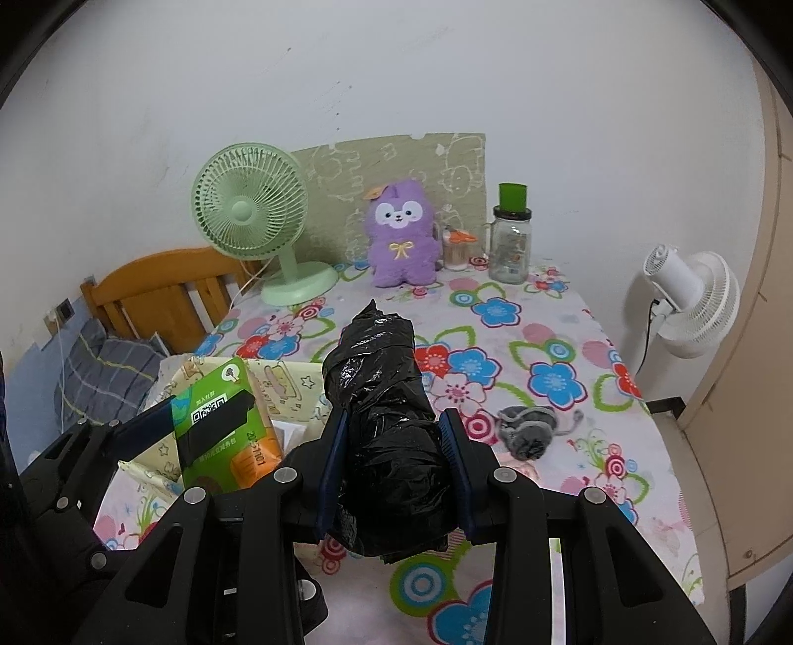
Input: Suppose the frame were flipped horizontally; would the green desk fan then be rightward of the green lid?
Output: Yes
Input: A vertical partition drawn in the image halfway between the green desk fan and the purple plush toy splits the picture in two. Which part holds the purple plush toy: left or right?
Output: Right
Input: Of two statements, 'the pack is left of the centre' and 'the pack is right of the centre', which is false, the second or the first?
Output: The second
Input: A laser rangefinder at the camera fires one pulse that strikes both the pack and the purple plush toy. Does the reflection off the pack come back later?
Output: No
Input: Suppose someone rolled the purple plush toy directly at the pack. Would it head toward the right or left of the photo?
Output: Left
